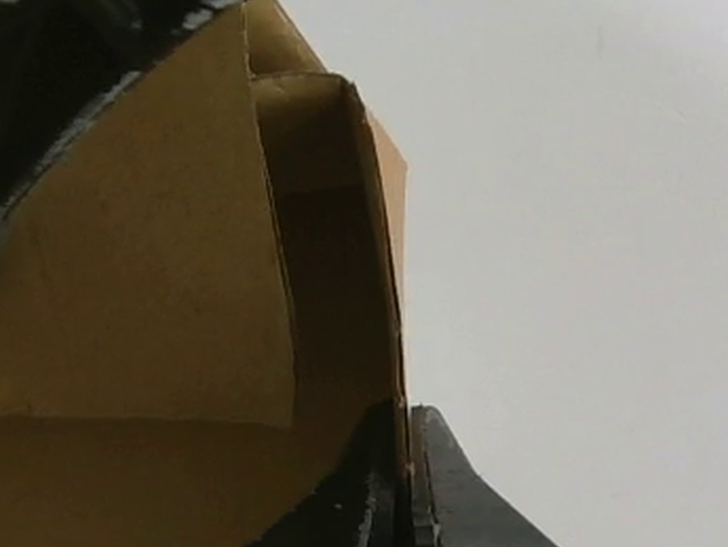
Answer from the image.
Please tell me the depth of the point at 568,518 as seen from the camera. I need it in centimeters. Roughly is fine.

70 cm

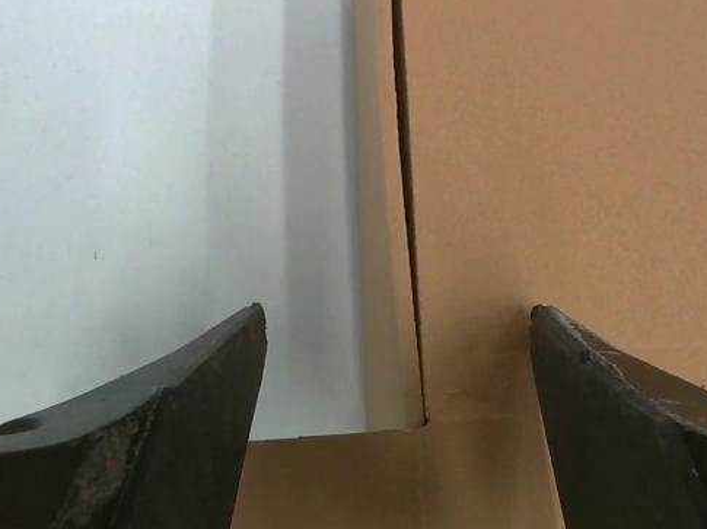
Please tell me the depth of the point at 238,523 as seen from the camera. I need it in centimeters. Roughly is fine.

13 cm

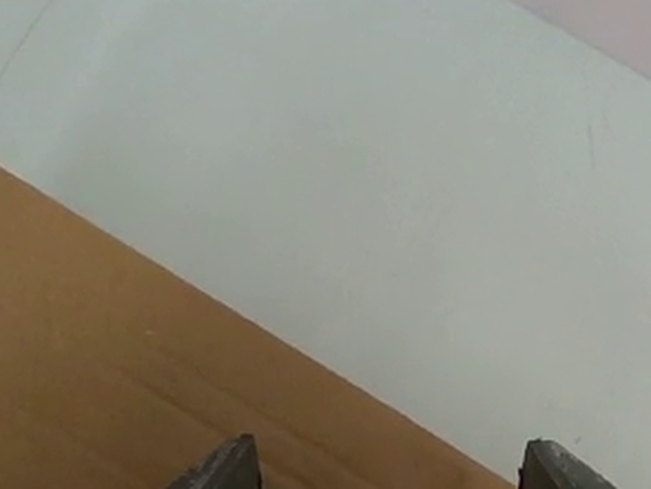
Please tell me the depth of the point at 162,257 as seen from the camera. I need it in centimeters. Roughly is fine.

36 cm

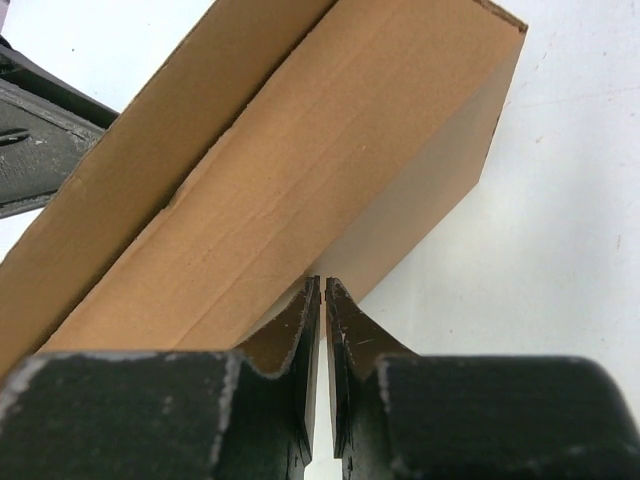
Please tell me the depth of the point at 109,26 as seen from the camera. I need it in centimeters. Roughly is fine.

52 cm

